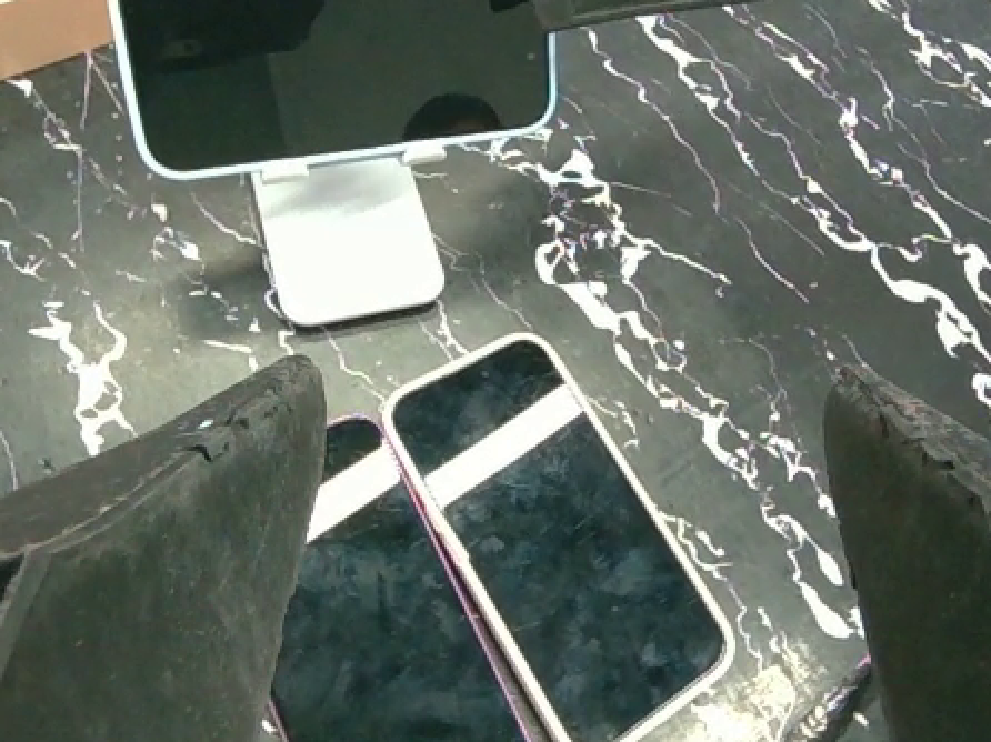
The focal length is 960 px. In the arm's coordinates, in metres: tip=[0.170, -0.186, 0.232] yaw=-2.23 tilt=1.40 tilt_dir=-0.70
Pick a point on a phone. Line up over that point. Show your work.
Phone: pixel (607, 625)
Where the gripper would land: (412, 618)
Gap right in the picture ≈ 0.069 m
Gap up in the picture ≈ 0.000 m
Picture right, in the arm's axes = (cos(yaw), sin(yaw)) = (cos(-2.23), sin(-2.23)) = (-0.612, -0.790)
Picture up, in the arm's axes = (-sin(yaw), cos(yaw)) = (0.790, -0.612)
Move = gap right × picture right + gap up × picture up = 0.069 × (-0.612, -0.790) + 0.000 × (0.790, -0.612) = (-0.042, -0.055) m
Target = tip + move = (0.170, -0.186) + (-0.042, -0.055) = (0.128, -0.241) m
Length of the move = √((-0.042)² + (-0.055)²) = 0.069 m
Lined up before moving (within 0.02 m)? 0.069 ≥ 0.02, so no
